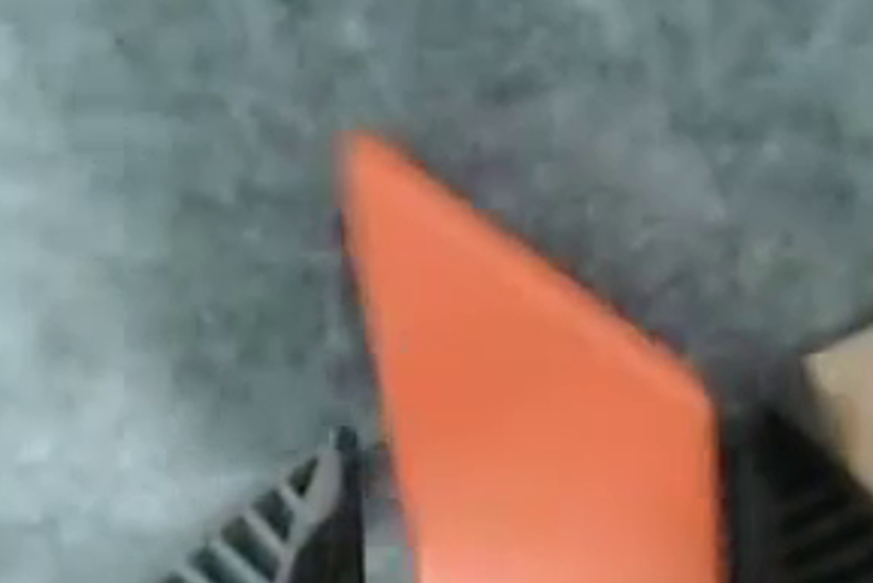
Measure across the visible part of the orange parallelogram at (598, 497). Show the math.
Actual size ≈ 2.6 cm
Endpoints: (410, 534), (716, 475)
Apparent size = sqrt((716 - 410)^2 + (534 - 475)^2) = 312 px
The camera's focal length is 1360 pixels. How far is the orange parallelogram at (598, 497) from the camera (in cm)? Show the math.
Distance = focal length * actual size / apparent size = 1360 * 2.6 / 312 = 11.3 cm
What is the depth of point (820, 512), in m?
0.11
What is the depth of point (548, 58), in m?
0.11
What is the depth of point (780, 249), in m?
0.11
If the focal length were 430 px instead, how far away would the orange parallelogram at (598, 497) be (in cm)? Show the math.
Distance = focal length * actual size / apparent size = 430 * 2.6 / 312 = 3.6 cm
